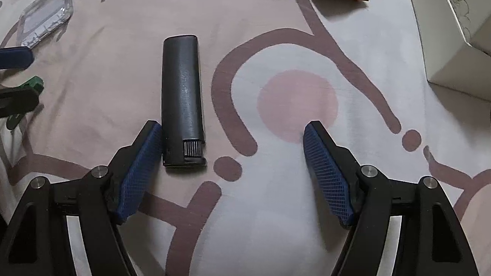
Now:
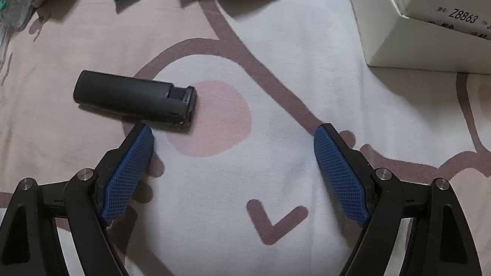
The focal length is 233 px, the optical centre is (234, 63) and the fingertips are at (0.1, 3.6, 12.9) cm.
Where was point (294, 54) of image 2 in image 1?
[377, 59]
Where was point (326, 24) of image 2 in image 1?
[399, 38]
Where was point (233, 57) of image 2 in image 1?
[326, 53]
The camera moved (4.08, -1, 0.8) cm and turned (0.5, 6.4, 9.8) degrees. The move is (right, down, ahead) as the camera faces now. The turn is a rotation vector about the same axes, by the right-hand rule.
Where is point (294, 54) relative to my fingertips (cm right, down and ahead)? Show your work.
In image 1: (377, 59)
Lens distortion: too large to triangulate
Depth by eye ≈ 13.5 cm
Right of the camera = (x - centre x) × depth / focal length = (294 - 234) × 13.5 / 233 = 3.5 cm
Down from the camera = (y - centre y) × depth / focal length = (54 - 63) × 13.5 / 233 = -0.5 cm
Offset = (right, down, depth) - fingertips = (3.5, -0.5, 13.5) - (0.1, 3.6, 12.9) = (3.4, -4.1, 0.6) cm
If I closed now, would that point be between the fingertips? no
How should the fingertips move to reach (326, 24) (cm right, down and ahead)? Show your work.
In image 1: (399, 38)
Lens distortion: too large to triangulate
Depth by eye ≈ 14.9 cm
Right of the camera ≈ 6.3 cm
Down from the camera ≈ -2.7 cm
Offset = (right, down, depth) - fingertips = (6.3, -2.7, 14.9) - (0.1, 3.6, 12.9) = (6.2, -6.3, 2.0) cm
If I closed now, would that point be between the fingertips? no
